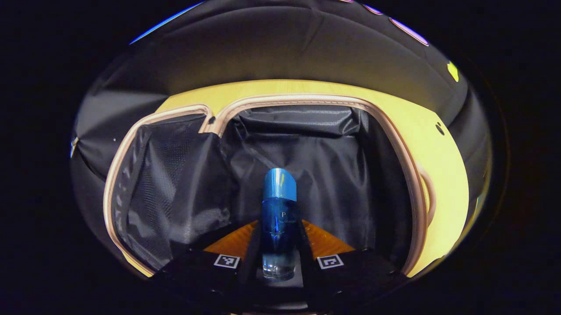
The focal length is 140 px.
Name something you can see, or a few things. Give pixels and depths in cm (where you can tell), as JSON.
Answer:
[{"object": "blue bottle", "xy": [279, 218], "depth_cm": 12.9}, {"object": "suitcase", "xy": [407, 175]}, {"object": "wooden table", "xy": [434, 144]}]

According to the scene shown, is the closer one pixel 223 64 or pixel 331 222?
pixel 331 222

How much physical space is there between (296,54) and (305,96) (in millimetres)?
155

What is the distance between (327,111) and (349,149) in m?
0.074

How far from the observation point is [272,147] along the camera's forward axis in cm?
21.3

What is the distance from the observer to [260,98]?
0.595ft

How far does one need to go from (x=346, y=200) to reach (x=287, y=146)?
0.401 ft

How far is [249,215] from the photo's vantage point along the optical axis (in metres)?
0.162

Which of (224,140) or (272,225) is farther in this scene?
(224,140)

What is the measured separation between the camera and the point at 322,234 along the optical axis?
0.104 metres

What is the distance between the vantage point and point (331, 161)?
19.8 cm

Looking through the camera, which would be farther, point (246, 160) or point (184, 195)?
point (246, 160)

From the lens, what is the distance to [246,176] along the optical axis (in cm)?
19.1

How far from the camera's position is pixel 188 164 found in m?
0.131

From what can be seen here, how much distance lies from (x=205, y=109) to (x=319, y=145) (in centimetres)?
19.2

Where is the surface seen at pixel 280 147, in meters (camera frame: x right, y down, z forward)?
(-0.005, -0.023, 0.212)

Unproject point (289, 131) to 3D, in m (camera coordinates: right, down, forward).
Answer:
(0.008, -0.049, 0.205)

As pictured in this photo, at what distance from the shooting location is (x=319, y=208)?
16.6 centimetres
